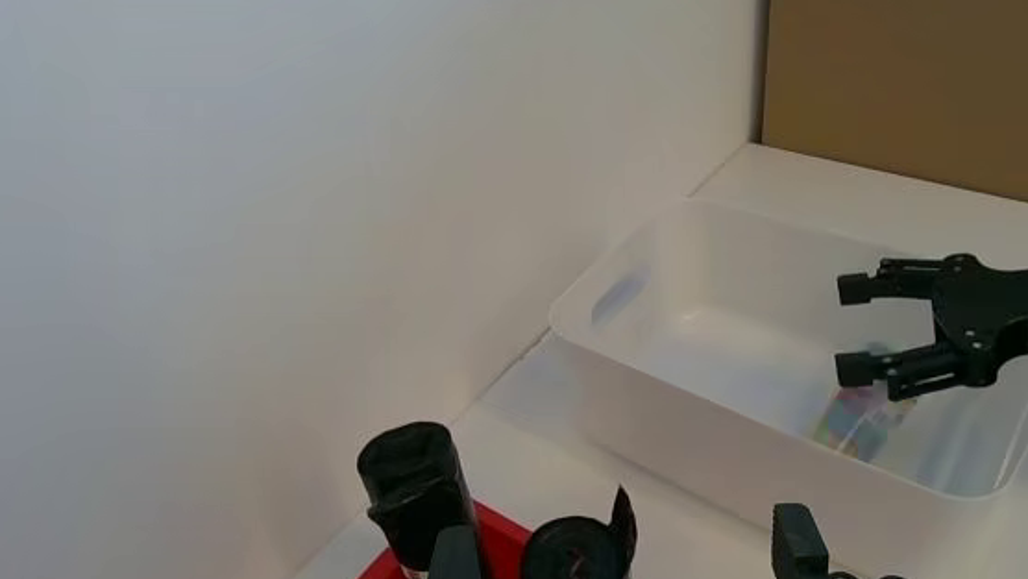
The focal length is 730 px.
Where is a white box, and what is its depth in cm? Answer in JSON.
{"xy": [699, 333], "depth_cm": 64.9}
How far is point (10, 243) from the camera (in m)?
0.31
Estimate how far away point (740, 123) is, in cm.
88.6
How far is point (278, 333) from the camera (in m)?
0.43
